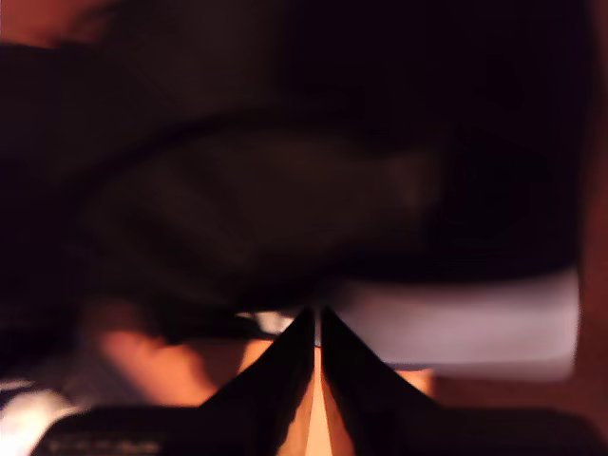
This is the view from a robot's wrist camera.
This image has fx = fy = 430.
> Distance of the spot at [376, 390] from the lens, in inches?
3.3 inches
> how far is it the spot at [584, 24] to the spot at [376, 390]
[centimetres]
10.3 centimetres
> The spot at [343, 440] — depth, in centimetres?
9.1 centimetres
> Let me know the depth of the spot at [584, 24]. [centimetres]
10.8 centimetres
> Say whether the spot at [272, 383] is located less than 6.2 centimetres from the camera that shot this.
No
